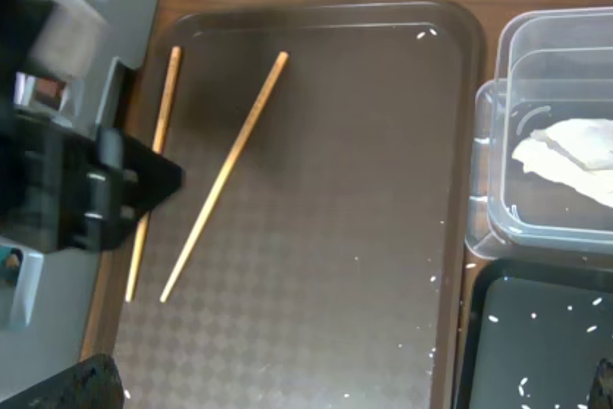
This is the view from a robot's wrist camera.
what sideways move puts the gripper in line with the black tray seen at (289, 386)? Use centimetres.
4.7 centimetres left
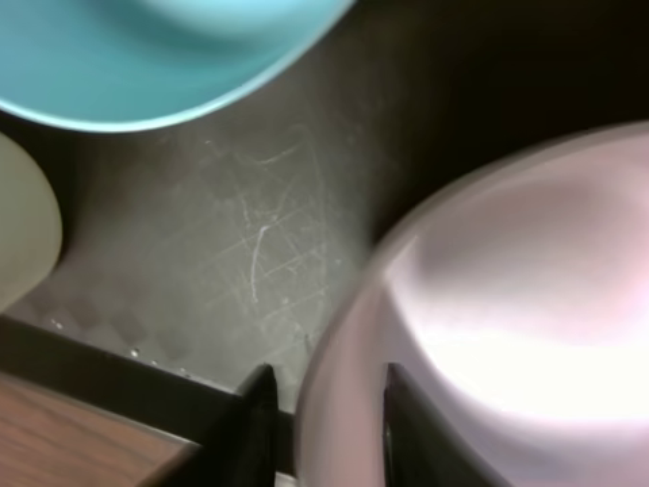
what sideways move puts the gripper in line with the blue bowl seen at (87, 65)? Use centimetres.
5.3 centimetres left
